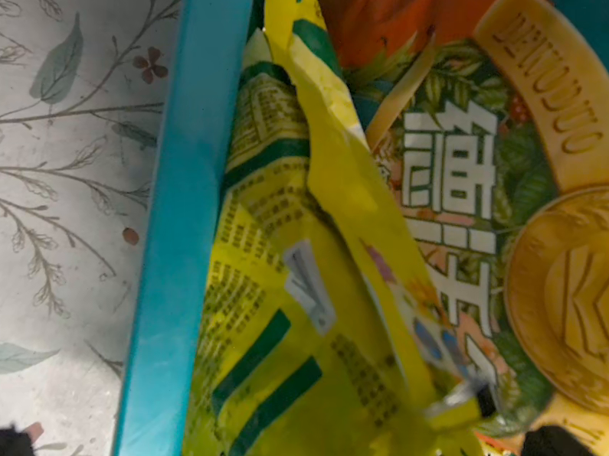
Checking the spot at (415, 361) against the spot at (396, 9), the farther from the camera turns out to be the spot at (396, 9).
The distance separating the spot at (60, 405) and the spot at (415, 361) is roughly 174 millimeters.
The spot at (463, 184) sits 143 millimeters from the camera.
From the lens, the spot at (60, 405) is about 219 millimeters away.
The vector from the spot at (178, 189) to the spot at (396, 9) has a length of 91 millimeters.
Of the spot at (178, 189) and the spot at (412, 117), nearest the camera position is the spot at (178, 189).
